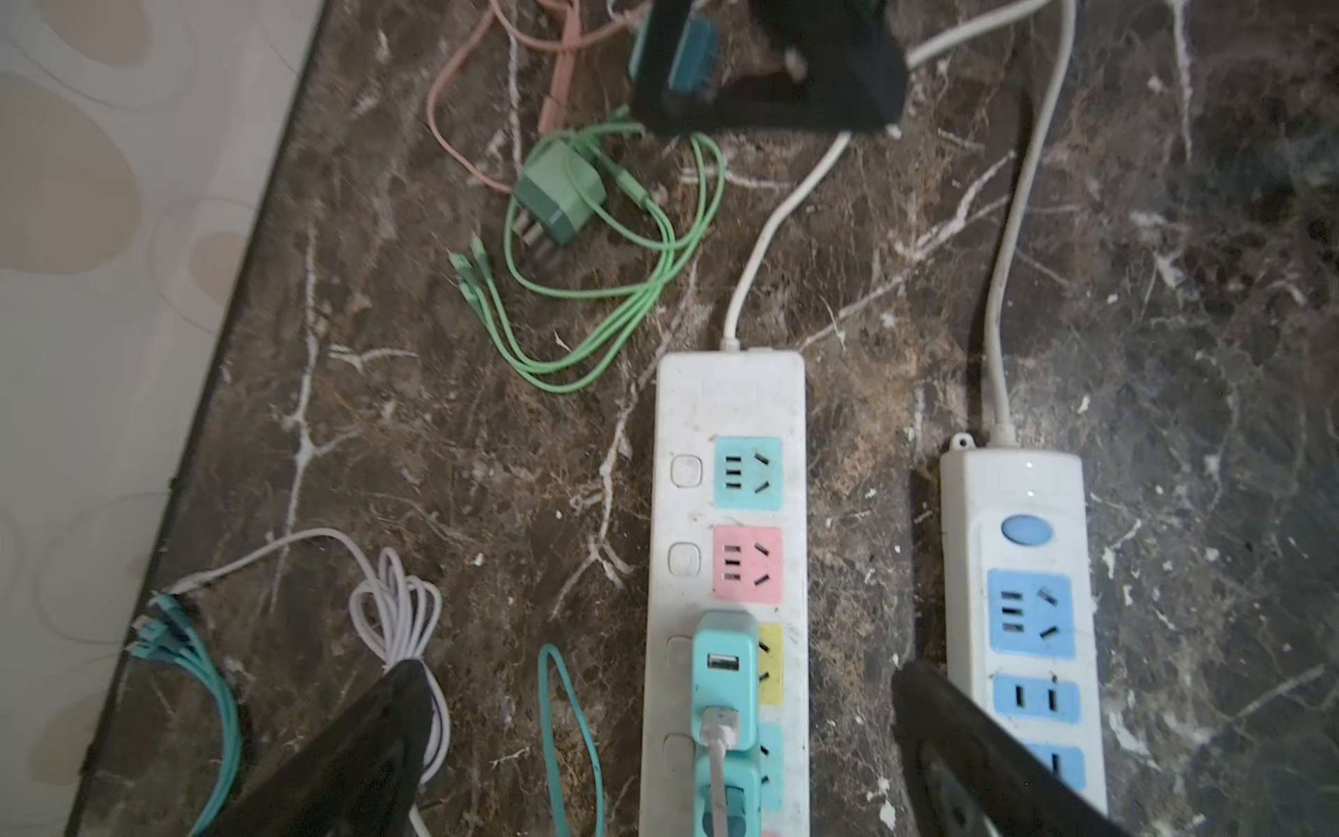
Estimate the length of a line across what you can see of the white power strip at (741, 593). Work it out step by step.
True size ≈ 7.7 cm
Opposite edges: (649, 593), (806, 593)
Size in pixels = 806 − 649 = 157 px
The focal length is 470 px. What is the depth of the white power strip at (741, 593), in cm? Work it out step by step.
Depth = focal length × true size / size in pixels = 470 × 7.7 / 157 = 23.1 cm
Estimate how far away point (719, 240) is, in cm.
29.4
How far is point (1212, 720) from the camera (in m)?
0.213
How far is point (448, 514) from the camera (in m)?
0.296
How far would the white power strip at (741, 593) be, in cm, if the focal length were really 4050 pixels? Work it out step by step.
Depth = focal length × true size / size in pixels = 4050 × 7.7 / 157 = 198.6 cm
